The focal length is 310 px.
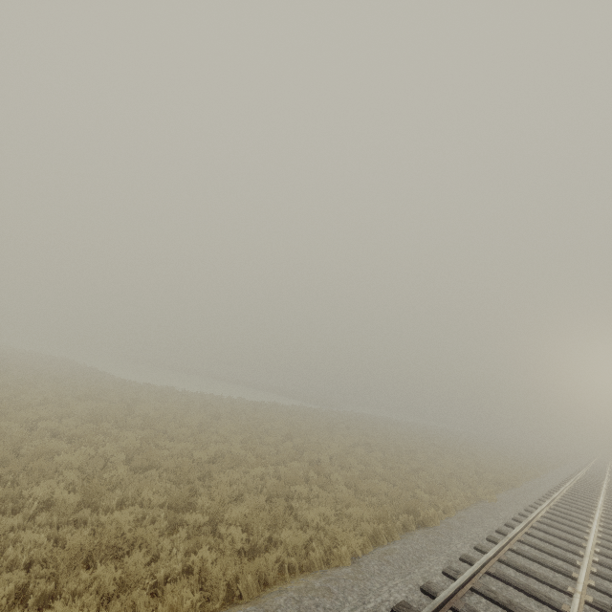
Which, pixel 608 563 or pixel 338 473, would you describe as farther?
pixel 338 473

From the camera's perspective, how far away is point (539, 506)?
1335 cm

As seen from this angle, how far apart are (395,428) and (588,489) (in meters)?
17.9

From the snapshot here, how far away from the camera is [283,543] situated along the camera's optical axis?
6906mm

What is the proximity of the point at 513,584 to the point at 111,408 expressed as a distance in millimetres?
17225

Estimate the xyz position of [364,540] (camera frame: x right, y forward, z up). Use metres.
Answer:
(1.43, 7.45, -5.71)

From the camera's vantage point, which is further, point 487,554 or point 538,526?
point 538,526

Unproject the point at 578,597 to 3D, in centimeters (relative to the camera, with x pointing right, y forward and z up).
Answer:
(541, 609, -579)

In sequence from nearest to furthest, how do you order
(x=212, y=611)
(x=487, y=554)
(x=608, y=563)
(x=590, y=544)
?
(x=212, y=611) < (x=487, y=554) < (x=608, y=563) < (x=590, y=544)

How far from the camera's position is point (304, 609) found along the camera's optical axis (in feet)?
15.8

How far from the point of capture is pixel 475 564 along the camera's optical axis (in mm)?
6547

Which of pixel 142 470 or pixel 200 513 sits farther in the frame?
pixel 142 470

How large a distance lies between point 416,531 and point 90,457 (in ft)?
33.5

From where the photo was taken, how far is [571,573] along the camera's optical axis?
7.47 m

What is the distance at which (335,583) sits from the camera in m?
5.61

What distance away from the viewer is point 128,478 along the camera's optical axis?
8266mm

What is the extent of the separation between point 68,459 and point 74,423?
492 centimetres

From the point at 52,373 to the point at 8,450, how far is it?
62.0ft

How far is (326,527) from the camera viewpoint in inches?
314

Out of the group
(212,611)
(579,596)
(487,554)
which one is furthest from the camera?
(487,554)

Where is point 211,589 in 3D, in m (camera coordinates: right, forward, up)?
(-1.58, 5.14, -4.76)
